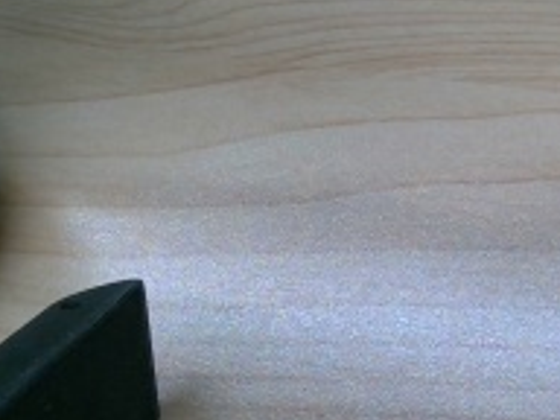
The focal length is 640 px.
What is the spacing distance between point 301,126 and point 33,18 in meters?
0.08

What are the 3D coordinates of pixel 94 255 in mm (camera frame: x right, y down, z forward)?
(-35, 9, 129)

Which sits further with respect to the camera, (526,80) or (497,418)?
(526,80)

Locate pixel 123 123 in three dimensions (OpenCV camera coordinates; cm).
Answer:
(-3.3, -1.8, 14.7)

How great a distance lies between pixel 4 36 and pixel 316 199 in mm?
90

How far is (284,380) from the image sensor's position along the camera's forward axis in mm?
109

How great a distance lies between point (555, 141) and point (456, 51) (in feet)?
0.11

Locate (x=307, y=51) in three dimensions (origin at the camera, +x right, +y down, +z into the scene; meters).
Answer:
(0.007, -0.037, 0.152)

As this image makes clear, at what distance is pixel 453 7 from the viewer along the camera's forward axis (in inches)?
6.06

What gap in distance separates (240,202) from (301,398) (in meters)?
0.04

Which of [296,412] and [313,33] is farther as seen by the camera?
[313,33]

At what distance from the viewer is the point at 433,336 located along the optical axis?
10.9 centimetres

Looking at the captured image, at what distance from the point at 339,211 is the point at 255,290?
23 millimetres

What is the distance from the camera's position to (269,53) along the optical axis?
153 millimetres

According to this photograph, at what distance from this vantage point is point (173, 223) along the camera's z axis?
0.13m

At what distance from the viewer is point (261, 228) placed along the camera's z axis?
0.416 feet

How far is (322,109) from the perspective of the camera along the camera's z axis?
0.465 ft

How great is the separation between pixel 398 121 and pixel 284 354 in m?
0.06

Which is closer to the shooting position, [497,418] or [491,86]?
[497,418]

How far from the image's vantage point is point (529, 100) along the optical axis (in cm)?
13.6

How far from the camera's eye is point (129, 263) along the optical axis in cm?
12.7
